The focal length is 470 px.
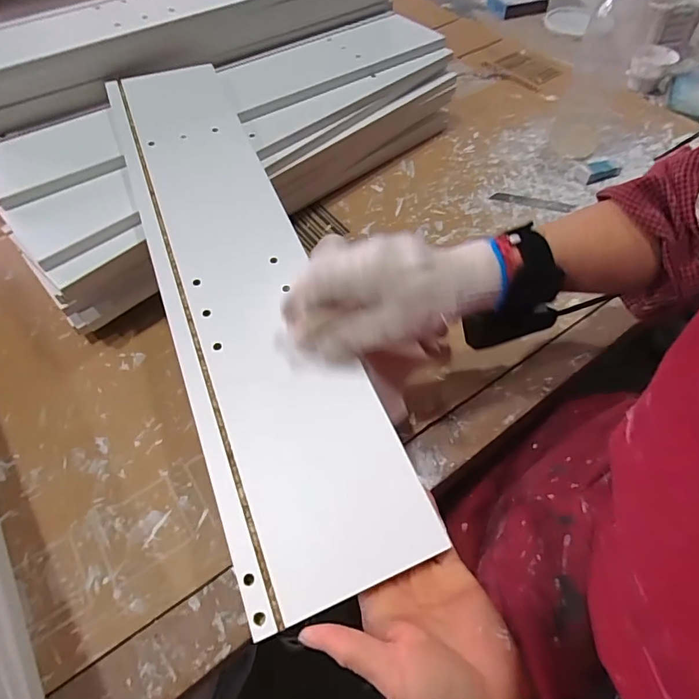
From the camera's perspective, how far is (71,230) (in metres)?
0.42

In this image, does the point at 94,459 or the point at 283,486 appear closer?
the point at 283,486

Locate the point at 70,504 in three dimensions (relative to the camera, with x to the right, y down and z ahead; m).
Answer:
(-0.221, 0.122, 0.372)

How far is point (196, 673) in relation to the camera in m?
0.31

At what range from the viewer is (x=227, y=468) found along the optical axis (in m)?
0.30

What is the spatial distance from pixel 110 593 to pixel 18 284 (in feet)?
1.17

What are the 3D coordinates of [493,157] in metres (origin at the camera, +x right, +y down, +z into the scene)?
(0.198, -0.264, 0.631)

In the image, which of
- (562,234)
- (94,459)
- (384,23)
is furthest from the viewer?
(384,23)

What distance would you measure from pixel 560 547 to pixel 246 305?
0.27 meters

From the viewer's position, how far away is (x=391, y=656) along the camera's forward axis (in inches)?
9.55

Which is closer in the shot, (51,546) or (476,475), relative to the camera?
(51,546)

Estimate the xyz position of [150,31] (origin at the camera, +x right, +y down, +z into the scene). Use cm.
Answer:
(-21.6, -34.4, 49.2)

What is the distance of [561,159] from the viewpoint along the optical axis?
61.8 centimetres

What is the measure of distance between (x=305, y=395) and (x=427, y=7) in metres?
0.97

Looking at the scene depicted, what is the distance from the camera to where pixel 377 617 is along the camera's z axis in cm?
26.9

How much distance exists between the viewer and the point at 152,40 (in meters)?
0.50

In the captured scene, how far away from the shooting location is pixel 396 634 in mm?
257

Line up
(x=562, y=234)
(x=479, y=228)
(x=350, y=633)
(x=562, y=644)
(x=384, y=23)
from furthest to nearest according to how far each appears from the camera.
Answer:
(x=384, y=23)
(x=479, y=228)
(x=562, y=234)
(x=562, y=644)
(x=350, y=633)

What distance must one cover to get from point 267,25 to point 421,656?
0.67m

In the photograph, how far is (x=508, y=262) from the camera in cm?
31.3

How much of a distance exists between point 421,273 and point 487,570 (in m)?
0.23

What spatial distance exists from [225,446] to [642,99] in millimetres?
801

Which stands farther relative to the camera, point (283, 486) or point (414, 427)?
point (414, 427)
